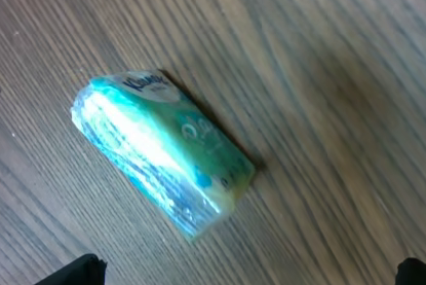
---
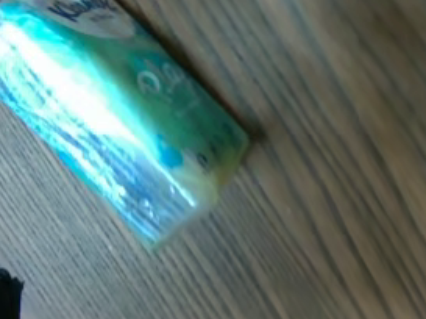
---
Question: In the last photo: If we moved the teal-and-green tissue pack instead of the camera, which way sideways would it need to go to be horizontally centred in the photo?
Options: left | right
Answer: right

